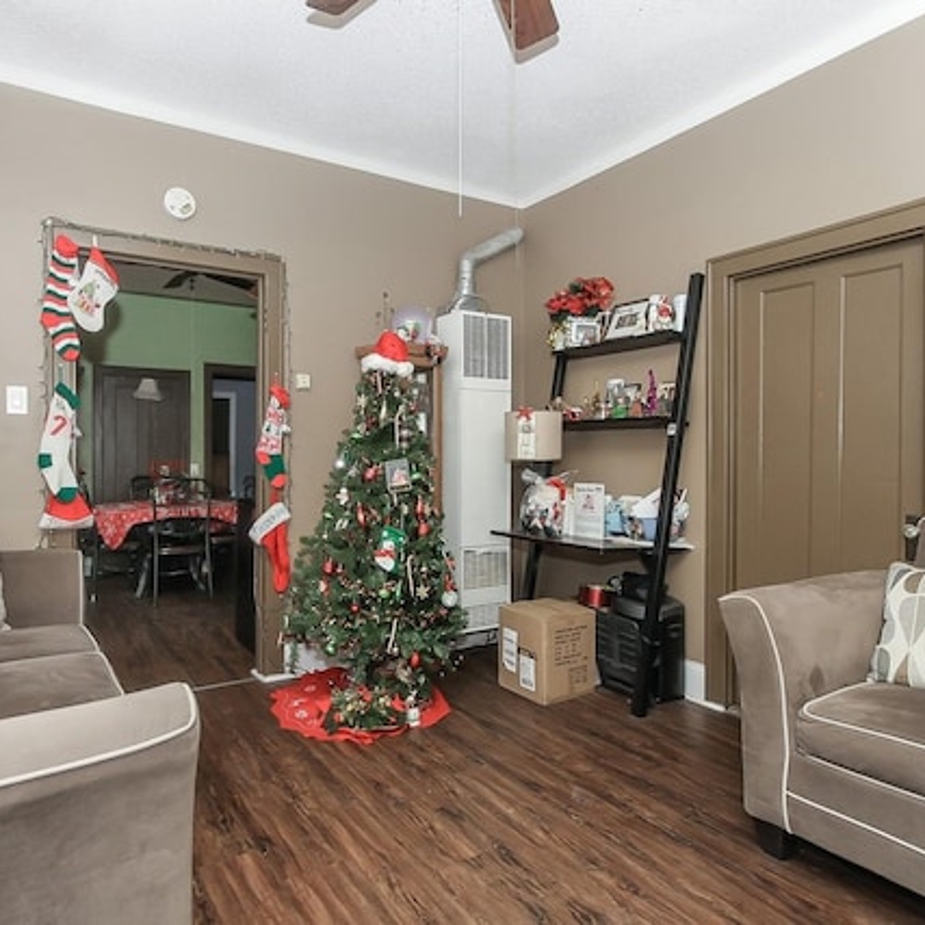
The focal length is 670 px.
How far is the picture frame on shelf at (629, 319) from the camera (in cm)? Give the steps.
Edge pixels: (607, 323), (648, 323)
Real span: about 21.3 cm
Apparent span = 648 - 607 = 41 px
Depth = focal length * real span / apparent span = 670 * 21.3 / 41 = 348.1 cm
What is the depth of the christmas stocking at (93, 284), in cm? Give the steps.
Edge pixels: (108, 260), (79, 327)
Real span: about 33.9 cm
Apparent span = sqrt((108 - 79)^2 + (327 - 260)^2) = 73 px
Depth = focal length * real span / apparent span = 670 * 33.9 / 73 = 311.1 cm
